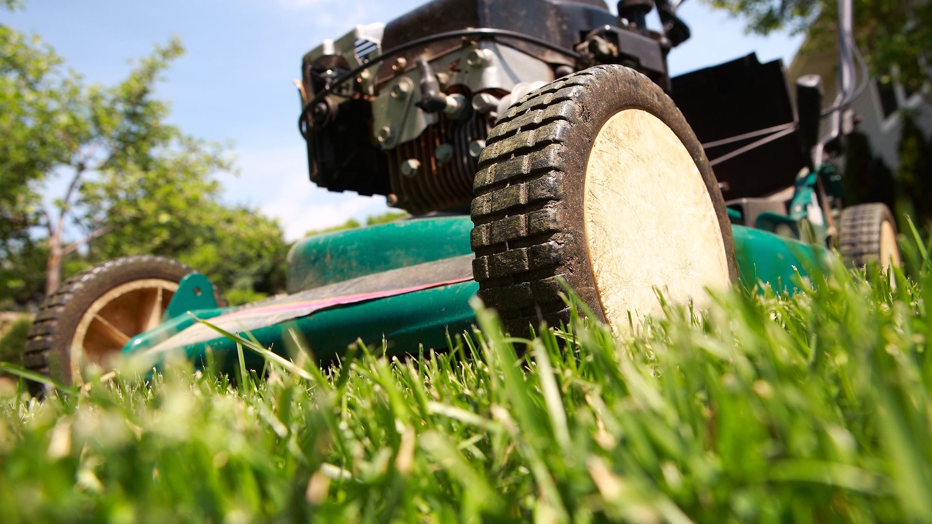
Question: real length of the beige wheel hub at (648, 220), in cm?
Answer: roughly 14.0 cm

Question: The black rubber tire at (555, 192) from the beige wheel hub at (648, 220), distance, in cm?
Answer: roughly 11.0 cm

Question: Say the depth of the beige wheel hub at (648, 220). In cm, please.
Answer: roughly 73.1 cm

